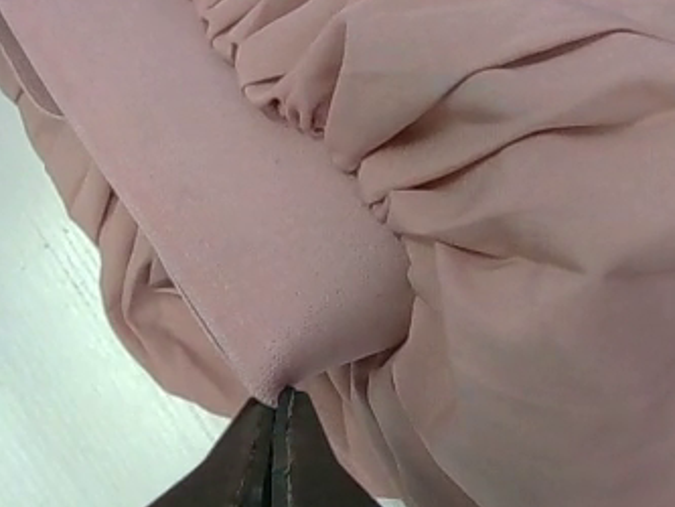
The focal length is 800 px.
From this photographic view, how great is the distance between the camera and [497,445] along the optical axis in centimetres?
16.8

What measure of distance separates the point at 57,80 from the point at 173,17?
1.50 inches

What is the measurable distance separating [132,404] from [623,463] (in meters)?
0.15

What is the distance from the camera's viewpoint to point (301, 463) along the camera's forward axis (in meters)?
0.10

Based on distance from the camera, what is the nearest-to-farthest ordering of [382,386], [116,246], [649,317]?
[649,317] < [382,386] < [116,246]

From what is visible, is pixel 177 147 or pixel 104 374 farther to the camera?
pixel 104 374

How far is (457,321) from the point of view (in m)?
0.17

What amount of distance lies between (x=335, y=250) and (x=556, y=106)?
0.184 ft

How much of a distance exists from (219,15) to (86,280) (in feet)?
0.31

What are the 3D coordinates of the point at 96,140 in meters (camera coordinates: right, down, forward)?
(-0.058, -0.027, 0.194)

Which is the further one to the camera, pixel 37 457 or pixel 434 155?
pixel 37 457

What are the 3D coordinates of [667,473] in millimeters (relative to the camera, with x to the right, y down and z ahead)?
(68, 45, 164)

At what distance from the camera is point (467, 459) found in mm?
171

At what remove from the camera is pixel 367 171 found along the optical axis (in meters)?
0.19

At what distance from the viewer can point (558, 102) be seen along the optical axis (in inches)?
6.71

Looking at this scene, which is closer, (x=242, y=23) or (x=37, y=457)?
(x=242, y=23)

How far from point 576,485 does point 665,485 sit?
1.8cm

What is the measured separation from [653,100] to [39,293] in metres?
0.19

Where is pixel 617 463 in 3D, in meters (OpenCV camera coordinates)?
(0.058, 0.043, 0.165)

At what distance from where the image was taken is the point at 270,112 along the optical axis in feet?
0.67

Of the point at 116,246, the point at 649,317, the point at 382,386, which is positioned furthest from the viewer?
the point at 116,246

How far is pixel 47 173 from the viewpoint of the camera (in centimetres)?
25.2

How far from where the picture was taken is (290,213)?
0.19 meters
